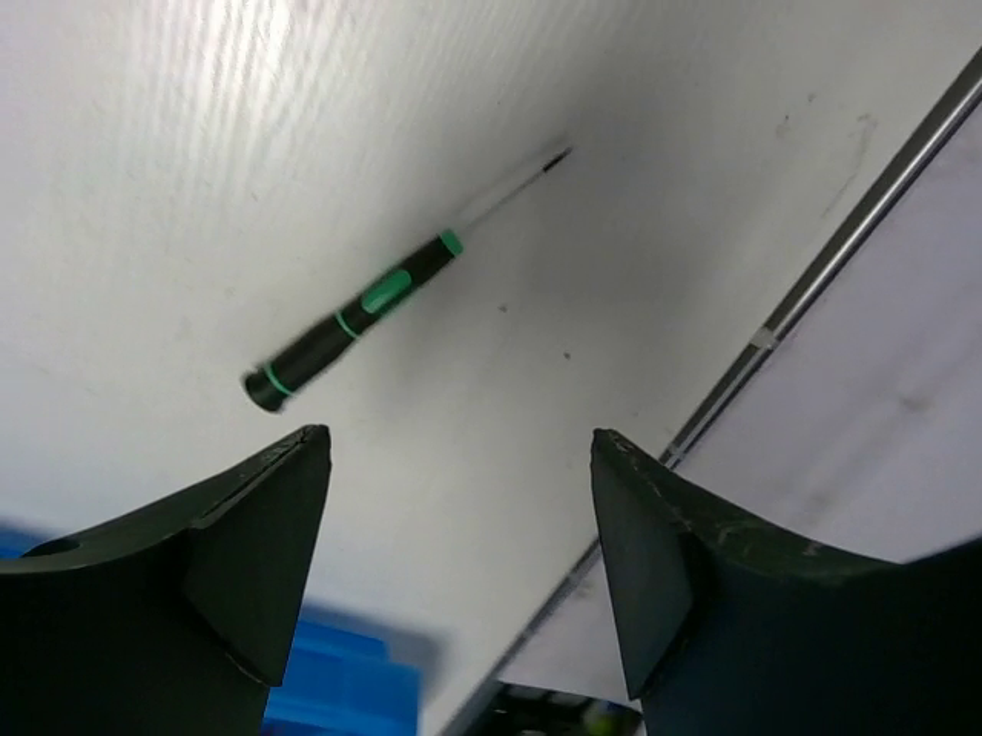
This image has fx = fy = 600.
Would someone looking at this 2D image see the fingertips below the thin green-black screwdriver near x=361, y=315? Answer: Yes.
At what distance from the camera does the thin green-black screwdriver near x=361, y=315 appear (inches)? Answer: About 8.5 inches.
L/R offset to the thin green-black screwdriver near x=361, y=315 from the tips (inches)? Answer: 1.5 inches left.
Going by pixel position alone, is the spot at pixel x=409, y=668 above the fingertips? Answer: No.
